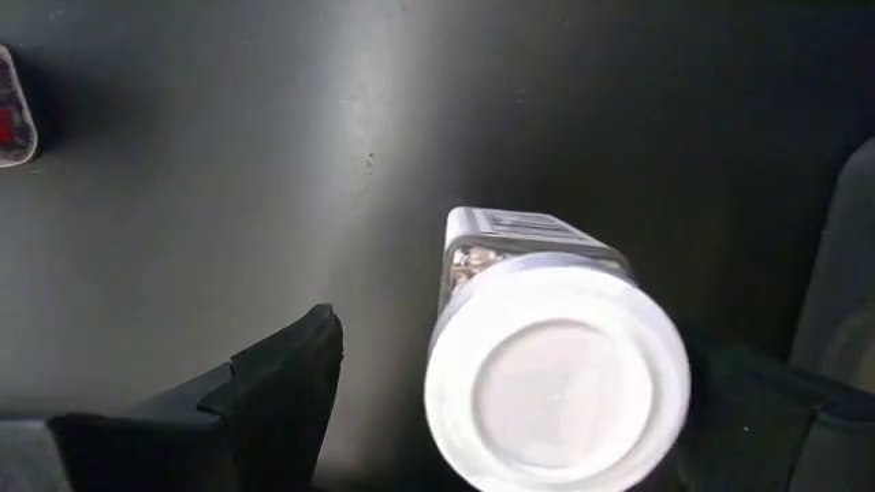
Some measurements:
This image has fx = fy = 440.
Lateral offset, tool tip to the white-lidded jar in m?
right: 0.009
